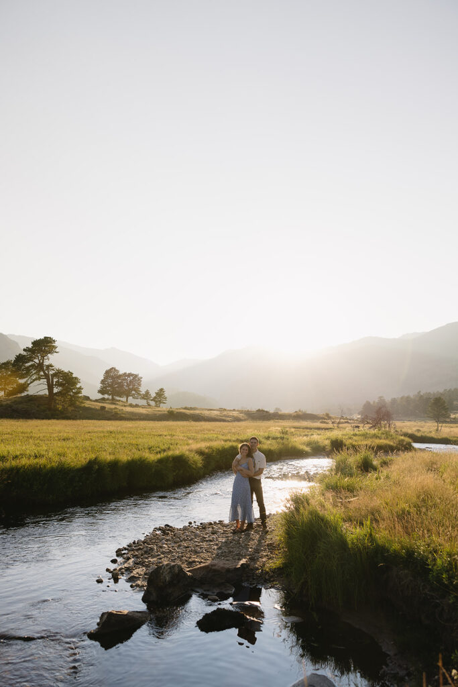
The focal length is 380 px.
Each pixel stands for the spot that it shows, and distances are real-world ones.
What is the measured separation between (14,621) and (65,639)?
59.9 inches

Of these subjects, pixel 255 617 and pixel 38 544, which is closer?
pixel 255 617

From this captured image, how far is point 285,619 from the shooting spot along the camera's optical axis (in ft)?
29.7

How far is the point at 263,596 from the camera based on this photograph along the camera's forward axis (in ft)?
33.3

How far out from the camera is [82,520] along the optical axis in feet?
55.7

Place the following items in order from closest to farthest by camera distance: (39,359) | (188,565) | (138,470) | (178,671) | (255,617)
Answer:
(178,671) < (255,617) < (188,565) < (138,470) < (39,359)

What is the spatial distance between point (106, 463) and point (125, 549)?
34.8 feet

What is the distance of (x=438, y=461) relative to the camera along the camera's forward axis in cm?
2022

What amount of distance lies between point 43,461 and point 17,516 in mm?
4404

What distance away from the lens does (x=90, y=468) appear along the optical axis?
22.4m

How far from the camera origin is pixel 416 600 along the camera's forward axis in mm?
8297

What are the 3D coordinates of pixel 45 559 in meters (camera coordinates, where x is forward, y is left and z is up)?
(12.55, 6.03, -7.10)

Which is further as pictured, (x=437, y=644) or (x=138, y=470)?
(x=138, y=470)

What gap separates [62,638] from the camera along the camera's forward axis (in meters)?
8.18

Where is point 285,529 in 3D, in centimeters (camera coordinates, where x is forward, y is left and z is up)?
(1205, -180, -585)

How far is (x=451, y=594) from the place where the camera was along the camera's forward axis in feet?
24.7

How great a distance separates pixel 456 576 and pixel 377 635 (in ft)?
7.11

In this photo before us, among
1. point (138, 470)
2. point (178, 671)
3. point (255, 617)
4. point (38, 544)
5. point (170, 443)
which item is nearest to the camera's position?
point (178, 671)

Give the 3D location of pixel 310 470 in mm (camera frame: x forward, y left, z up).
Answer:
(33375, -7085, -11095)

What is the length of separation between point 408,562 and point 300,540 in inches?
116

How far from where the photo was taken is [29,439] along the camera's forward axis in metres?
30.3

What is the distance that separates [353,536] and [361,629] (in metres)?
2.08
